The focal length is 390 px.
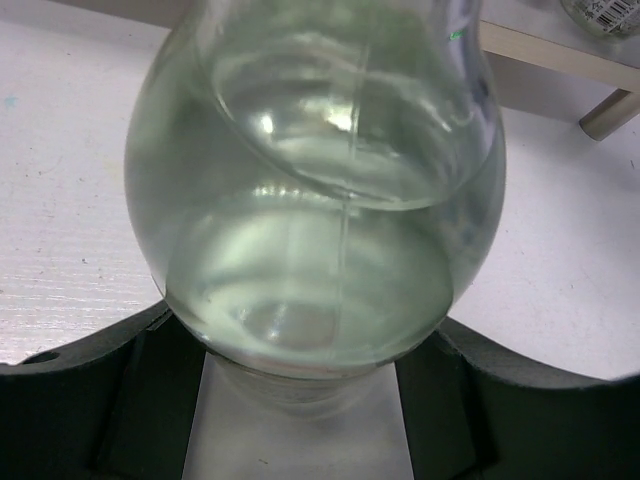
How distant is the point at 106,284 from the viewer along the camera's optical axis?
15.2 centimetres

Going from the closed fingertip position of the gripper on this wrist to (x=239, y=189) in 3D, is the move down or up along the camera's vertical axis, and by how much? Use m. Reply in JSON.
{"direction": "up", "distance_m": 0.043}

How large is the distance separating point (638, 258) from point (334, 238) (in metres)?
0.22

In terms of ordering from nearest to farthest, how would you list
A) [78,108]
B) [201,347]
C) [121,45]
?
[201,347] → [78,108] → [121,45]

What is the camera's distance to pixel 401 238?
19.2cm

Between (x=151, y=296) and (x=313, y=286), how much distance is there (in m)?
0.07

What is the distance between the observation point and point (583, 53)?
0.23 m

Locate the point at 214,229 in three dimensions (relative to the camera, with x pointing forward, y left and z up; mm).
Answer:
(177, 47, 6)

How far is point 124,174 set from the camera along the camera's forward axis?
0.578 ft

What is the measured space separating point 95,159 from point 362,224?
12.6 centimetres

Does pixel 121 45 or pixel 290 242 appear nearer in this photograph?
pixel 290 242

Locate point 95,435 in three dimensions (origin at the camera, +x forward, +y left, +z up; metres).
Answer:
(0.068, 0.039, -0.034)

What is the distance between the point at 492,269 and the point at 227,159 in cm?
15.4

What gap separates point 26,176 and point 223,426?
13.0cm

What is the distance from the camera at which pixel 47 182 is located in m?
0.16

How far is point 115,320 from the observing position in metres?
0.15

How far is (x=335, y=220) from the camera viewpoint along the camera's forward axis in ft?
0.61

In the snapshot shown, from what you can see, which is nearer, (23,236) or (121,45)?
(23,236)

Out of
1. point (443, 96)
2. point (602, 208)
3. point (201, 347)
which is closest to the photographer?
point (201, 347)

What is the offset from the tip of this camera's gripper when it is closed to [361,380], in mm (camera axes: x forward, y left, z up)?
(17, -24, -41)

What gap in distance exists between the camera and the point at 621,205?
284mm

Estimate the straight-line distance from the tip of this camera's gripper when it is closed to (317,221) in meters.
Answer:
0.04

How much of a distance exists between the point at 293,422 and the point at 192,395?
0.05 metres

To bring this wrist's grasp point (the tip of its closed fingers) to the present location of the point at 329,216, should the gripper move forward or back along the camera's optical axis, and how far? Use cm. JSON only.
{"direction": "forward", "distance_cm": 3.8}

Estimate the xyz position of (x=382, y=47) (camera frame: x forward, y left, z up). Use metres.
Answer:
(0.240, -0.039, 0.120)

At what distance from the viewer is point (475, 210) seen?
219 mm

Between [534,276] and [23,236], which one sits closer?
[23,236]
